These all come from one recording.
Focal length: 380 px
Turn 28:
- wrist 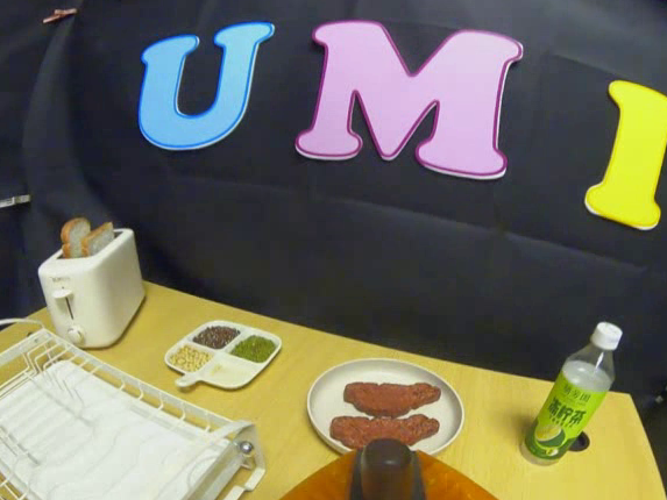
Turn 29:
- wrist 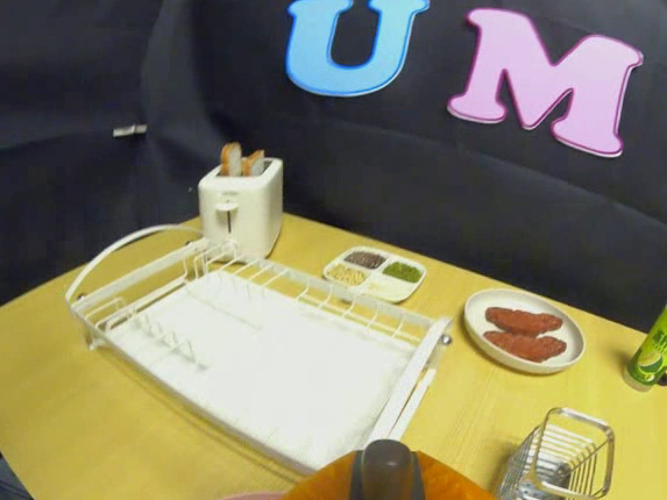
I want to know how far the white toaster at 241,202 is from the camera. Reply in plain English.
The photo places the white toaster at 241,202 at a depth of 22.7 inches.
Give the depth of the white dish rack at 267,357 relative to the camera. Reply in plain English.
The z-distance from the camera to the white dish rack at 267,357 is 17.1 inches.
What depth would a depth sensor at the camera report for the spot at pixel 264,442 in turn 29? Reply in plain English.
Along the camera's viewing axis, the spot at pixel 264,442 in turn 29 is 11.6 inches out.
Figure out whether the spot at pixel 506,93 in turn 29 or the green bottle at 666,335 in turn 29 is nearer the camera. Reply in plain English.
Of the green bottle at 666,335 in turn 29 and the spot at pixel 506,93 in turn 29, nearest the camera position is the green bottle at 666,335 in turn 29.
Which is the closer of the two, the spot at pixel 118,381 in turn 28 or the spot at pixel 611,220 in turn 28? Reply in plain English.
From the camera's viewpoint, the closer of the spot at pixel 118,381 in turn 28 and the spot at pixel 611,220 in turn 28 is the spot at pixel 118,381 in turn 28.
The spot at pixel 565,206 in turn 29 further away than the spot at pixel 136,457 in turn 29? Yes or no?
Yes
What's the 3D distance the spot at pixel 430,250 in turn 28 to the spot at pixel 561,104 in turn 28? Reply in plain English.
The distance from the spot at pixel 430,250 in turn 28 to the spot at pixel 561,104 in turn 28 is 14.3 inches.
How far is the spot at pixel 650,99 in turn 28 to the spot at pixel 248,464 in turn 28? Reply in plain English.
distance from the spot at pixel 650,99 in turn 28 to the spot at pixel 248,464 in turn 28 is roughly 33.5 inches
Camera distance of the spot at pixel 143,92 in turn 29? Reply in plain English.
The camera's distance to the spot at pixel 143,92 in turn 29 comes out to 34.6 inches.
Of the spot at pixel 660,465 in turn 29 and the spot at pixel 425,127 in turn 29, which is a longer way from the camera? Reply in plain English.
Depth comparison of the spot at pixel 660,465 in turn 29 and the spot at pixel 425,127 in turn 29: the farther is the spot at pixel 425,127 in turn 29.
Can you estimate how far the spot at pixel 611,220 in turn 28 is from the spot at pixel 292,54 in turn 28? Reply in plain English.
Going straight from the spot at pixel 292,54 in turn 28 to the spot at pixel 611,220 in turn 28 covers 24.9 inches.
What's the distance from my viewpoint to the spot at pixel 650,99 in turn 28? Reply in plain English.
The range from the camera to the spot at pixel 650,99 in turn 28 is 17.2 inches.
